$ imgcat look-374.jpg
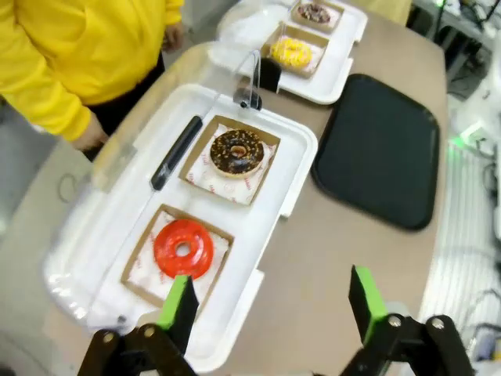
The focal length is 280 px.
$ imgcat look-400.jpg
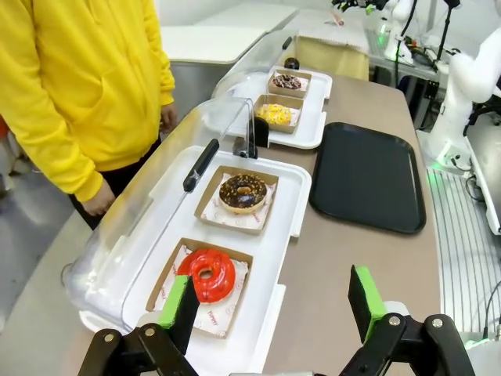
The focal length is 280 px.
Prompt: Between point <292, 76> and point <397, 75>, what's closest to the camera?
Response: Closer: point <292, 76>

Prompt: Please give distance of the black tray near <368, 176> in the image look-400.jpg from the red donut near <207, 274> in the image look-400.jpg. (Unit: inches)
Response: They're about 16.9 in apart.

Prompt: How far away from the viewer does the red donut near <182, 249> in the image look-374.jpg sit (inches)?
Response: The depth is 16.7 in.

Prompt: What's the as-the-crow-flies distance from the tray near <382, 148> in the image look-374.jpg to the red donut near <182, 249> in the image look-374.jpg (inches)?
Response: It's about 17.1 in.

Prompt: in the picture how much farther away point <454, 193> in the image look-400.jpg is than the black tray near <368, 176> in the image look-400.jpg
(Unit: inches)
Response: Looks like 6.9 in.

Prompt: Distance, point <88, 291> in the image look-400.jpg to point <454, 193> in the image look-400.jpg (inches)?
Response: 40.6 in or so.

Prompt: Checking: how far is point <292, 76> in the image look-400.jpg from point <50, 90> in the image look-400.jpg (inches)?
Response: About 28.4 in, straight-line.

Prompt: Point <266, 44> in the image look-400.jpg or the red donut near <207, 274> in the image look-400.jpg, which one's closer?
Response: The red donut near <207, 274> in the image look-400.jpg, by the look of it.

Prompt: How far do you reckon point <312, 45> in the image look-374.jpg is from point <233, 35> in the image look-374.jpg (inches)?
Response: I get 10.9 in.

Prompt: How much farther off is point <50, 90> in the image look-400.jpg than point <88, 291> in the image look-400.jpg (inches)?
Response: The gap is 5.3 in.

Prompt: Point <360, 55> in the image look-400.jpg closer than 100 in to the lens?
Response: Yes

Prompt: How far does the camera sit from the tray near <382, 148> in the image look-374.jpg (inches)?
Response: That's 21.2 in.

